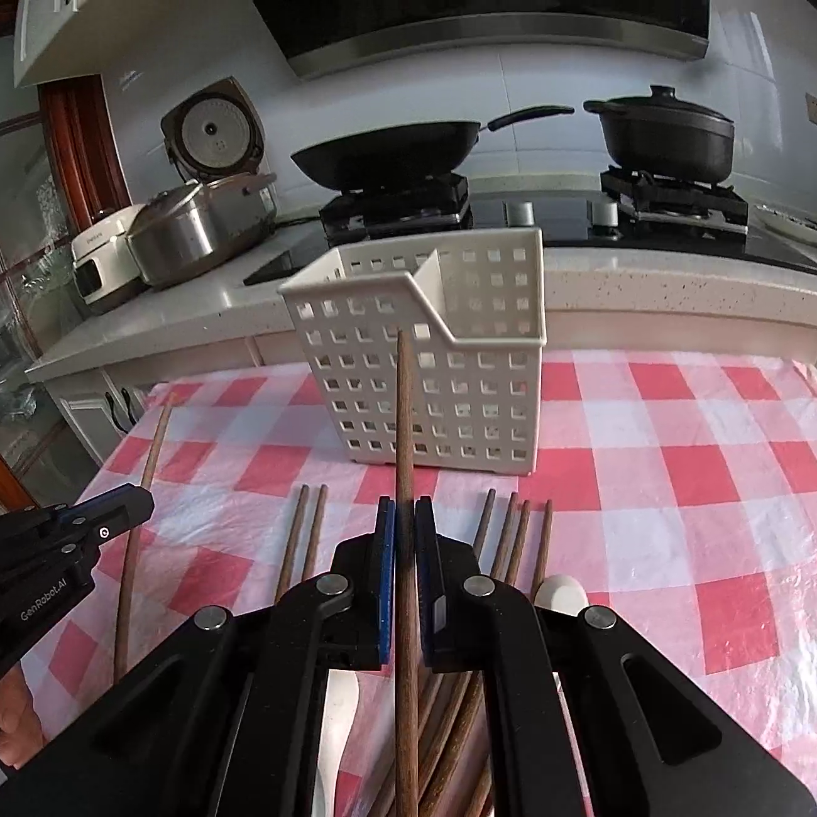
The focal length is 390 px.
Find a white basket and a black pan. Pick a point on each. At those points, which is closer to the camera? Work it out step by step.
White basket: at (471, 305), depth ≈ 26.7 cm
Black pan: at (388, 157), depth ≈ 44.4 cm
Depths: 26.7 < 44.4
Closer to the camera: white basket
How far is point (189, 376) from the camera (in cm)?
51.0
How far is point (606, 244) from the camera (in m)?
0.340
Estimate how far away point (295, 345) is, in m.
0.440
